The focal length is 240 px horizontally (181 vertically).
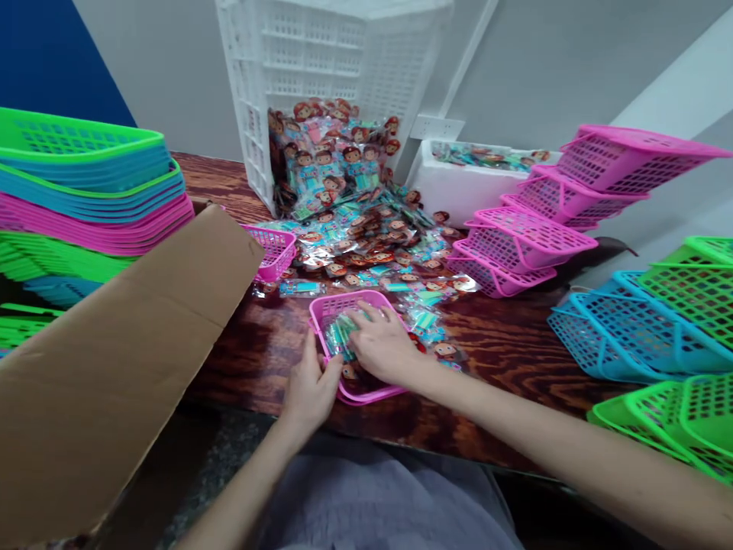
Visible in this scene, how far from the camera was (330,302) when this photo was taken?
0.42 m

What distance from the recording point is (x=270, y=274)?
0.47m

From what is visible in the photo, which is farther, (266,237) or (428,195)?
(428,195)

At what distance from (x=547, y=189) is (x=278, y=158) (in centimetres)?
64.1

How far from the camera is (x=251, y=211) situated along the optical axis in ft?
2.46

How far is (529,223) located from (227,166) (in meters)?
1.17

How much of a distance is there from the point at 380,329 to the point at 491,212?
473 mm

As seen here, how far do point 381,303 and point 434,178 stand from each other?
549mm

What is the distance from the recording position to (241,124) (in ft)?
2.11

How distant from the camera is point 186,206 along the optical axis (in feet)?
0.90

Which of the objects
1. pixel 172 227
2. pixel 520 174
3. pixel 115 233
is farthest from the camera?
pixel 520 174

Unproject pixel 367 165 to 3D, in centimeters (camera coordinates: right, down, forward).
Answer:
(-0.1, -38.6, 63.8)

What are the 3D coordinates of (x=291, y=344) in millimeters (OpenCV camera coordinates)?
(-141, 174, 429)

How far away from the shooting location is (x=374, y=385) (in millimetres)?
380

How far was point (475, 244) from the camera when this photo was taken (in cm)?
62.0

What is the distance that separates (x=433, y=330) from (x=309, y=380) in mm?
304

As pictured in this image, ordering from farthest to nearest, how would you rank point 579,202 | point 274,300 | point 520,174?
point 520,174 > point 579,202 > point 274,300

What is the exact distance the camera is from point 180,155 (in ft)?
3.26

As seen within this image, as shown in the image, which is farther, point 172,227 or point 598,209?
point 598,209

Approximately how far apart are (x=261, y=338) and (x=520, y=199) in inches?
29.99

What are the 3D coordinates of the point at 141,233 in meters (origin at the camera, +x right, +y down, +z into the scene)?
(-0.231, -0.056, 0.210)

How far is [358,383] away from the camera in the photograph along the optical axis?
36.5 cm
